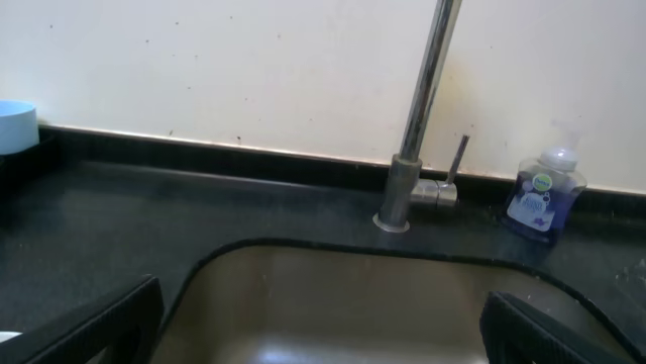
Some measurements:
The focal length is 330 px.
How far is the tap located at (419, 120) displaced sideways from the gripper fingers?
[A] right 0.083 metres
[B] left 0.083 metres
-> A
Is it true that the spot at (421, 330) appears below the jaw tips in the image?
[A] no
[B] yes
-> B
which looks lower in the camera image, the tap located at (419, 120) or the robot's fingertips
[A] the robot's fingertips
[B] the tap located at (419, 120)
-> A
